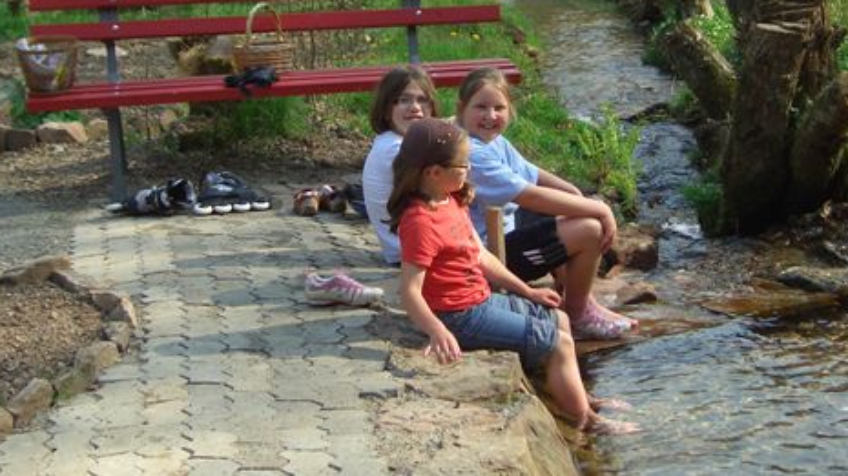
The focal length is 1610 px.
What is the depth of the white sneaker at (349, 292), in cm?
720.7
